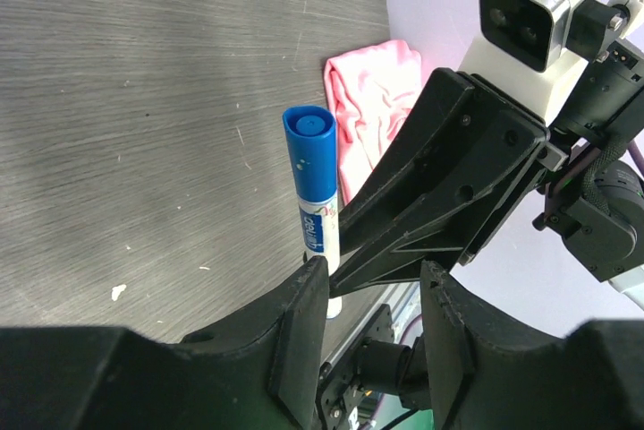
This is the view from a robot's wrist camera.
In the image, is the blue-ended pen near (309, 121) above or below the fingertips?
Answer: above
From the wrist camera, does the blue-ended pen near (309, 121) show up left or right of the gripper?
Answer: left
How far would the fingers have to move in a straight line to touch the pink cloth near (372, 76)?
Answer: 40 cm
